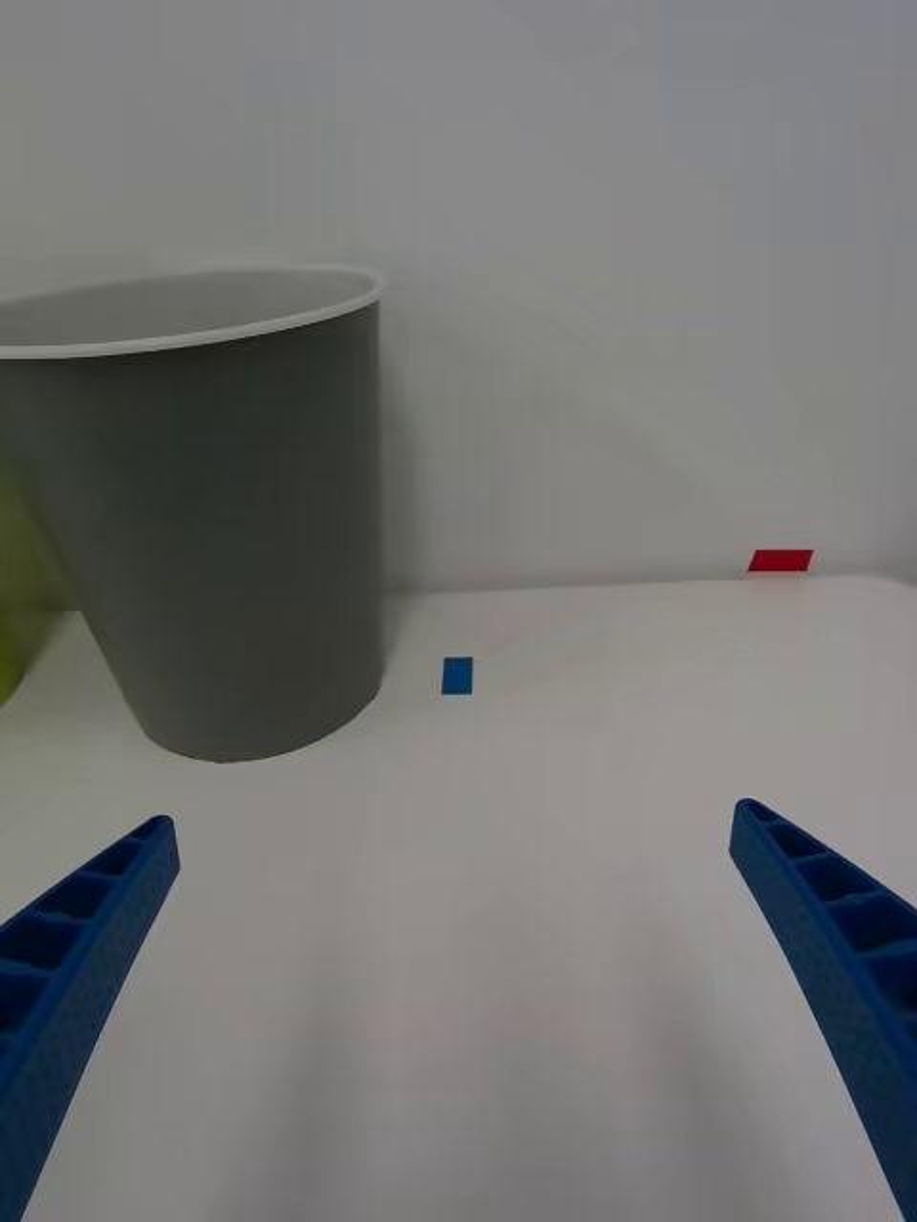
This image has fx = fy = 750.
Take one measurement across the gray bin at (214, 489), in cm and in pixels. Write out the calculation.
Real span ≈ 28.0 cm
Opposite edges: (189, 276), (192, 755)
Span in pixels = √((192 − 189)² + (755 − 276)²) = 479 px
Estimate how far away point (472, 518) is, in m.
0.542
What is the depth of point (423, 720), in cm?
44.4
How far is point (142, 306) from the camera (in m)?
0.436
